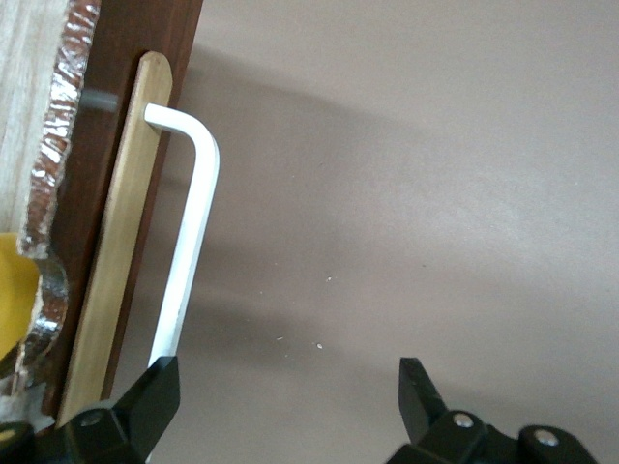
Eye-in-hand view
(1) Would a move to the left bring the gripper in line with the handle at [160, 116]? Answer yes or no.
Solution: yes
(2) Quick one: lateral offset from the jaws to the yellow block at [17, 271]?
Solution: The lateral offset of the yellow block at [17, 271] from the gripper fingertips is 0.104 m to the left.
